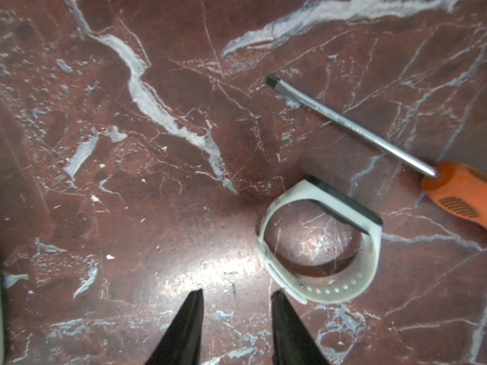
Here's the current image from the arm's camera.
Of the two sideways gaps around the strap at pixel 329,292, is the gap to the left border the smaller one?

no

If someone meant to list the strap at pixel 329,292 and the orange screwdriver at pixel 473,206 from right to left but mistakenly went left to right, which would they name first, the strap at pixel 329,292 or the orange screwdriver at pixel 473,206?

the strap

If you subtract the horizontal image position of the white watch at pixel 372,247 from that of the orange screwdriver at pixel 473,206, measured from the left edge, is the result positive?

yes

Sweeping your gaze down the frame from its upper edge, which would you notice first, the strap at pixel 329,292 or the orange screwdriver at pixel 473,206?

the orange screwdriver

Does a band rising from the image's bottom edge touch the strap at pixel 329,292 before it touches the orange screwdriver at pixel 473,206?

yes

